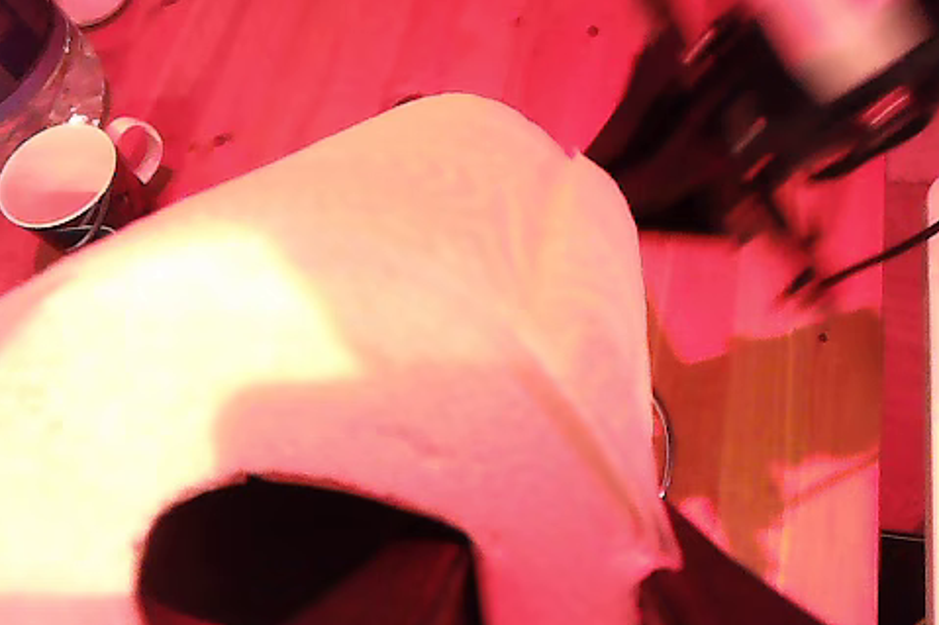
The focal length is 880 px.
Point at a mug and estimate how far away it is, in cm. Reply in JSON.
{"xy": [73, 185], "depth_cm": 60.4}
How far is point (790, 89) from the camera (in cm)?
31.4
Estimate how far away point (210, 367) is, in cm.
9.0
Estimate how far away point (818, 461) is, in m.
0.512
